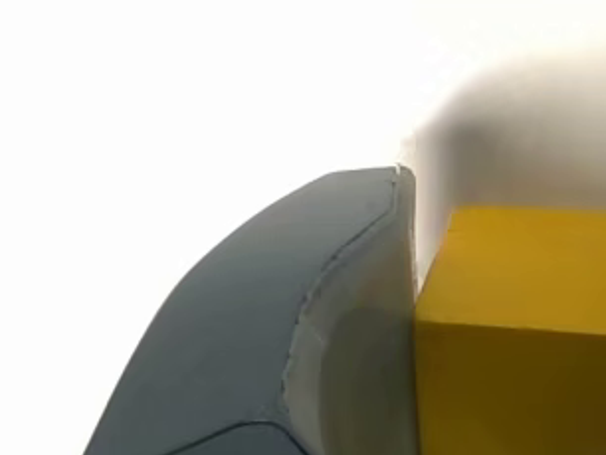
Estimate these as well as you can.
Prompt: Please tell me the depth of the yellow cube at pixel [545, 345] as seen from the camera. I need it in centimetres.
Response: 10.9

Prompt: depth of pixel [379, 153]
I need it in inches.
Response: 6.6

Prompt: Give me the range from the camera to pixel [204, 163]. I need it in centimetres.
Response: 18.3

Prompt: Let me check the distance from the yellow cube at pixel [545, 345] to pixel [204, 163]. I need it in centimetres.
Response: 9.9

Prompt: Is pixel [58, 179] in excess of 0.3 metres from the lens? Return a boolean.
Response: false

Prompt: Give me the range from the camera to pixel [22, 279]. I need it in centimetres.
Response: 21.9

